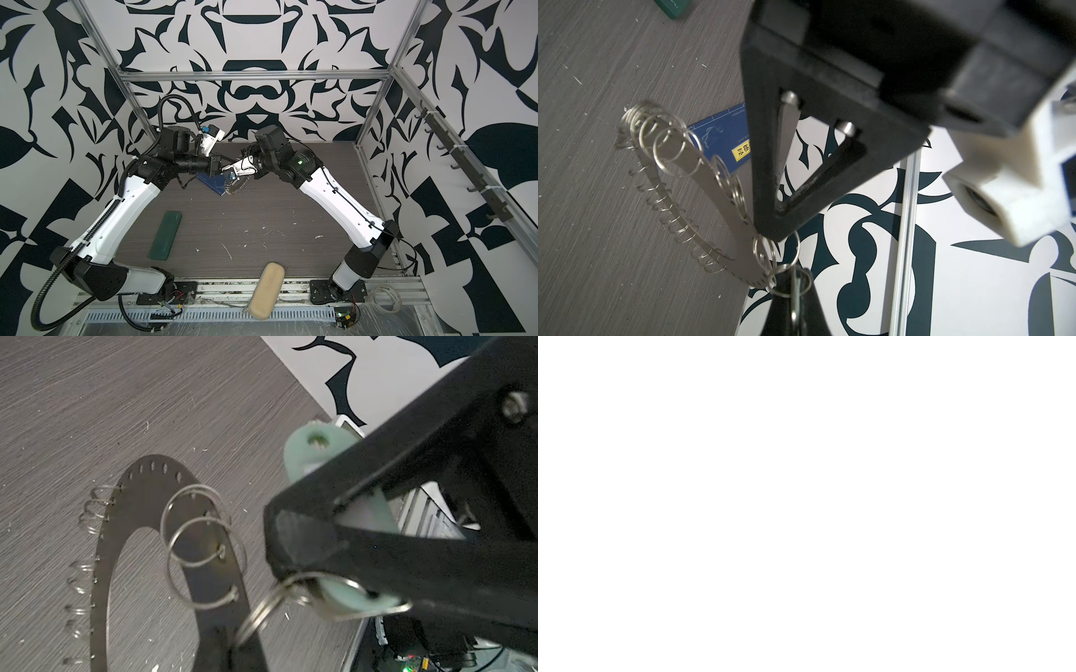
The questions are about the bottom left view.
Q: Compared with the spot at (204, 423), is the keys at (315, 452) closer to the camera? (Y/N)
A: Y.
Q: Can you measure the spot at (77, 341) to the keys at (315, 452) (cm)? Just the number.
A: 50.5
Q: Estimate how far from the lens the spot at (173, 604) is. (in cm) Just the number.
A: 45.7
Q: Based on this photo, what's the distance between the spot at (54, 558) and the spot at (203, 641) (cm)? Just the number.
A: 36.8
Q: In this picture, how far from the camera is the spot at (203, 641) (cm)? Just the number.
A: 9.1
